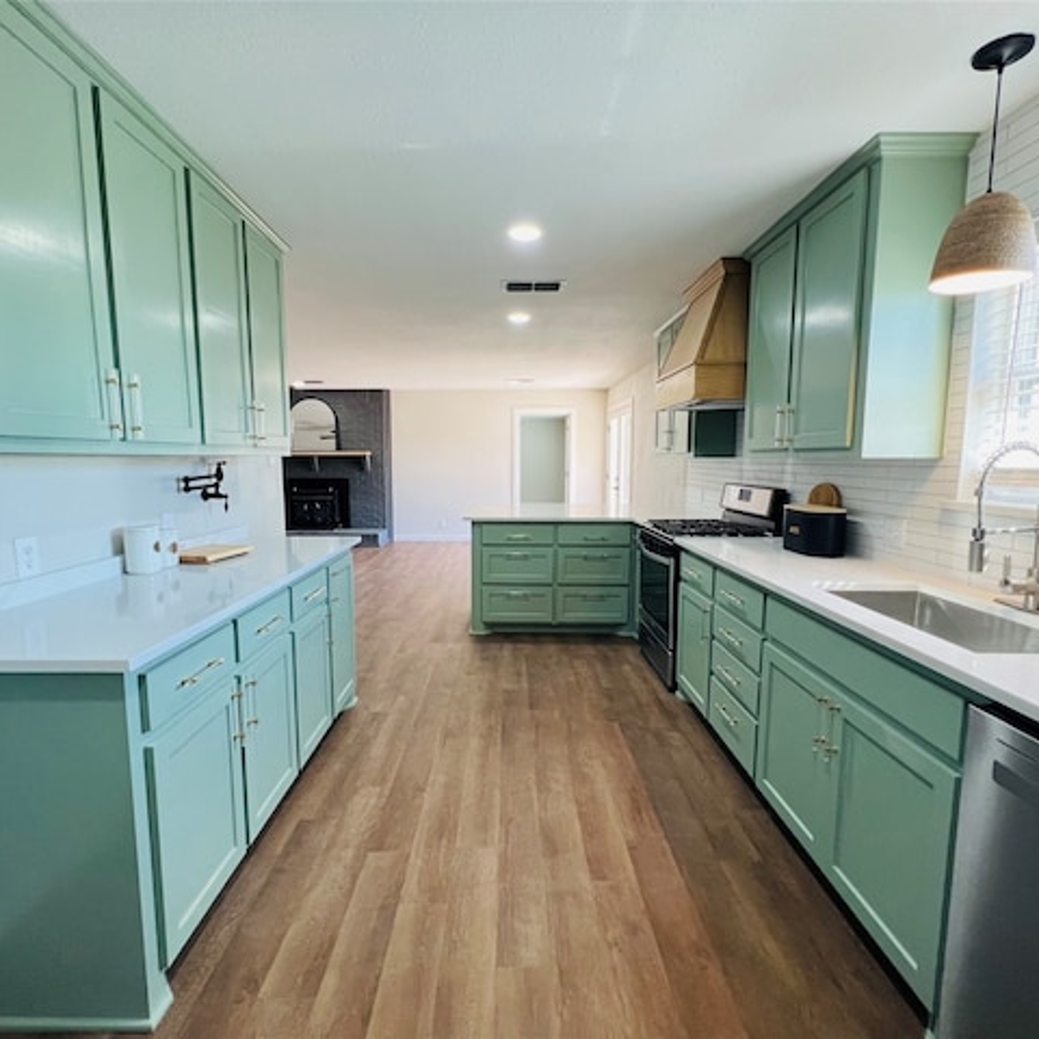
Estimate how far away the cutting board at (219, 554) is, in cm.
232.2
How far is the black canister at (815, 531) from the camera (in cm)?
248.2
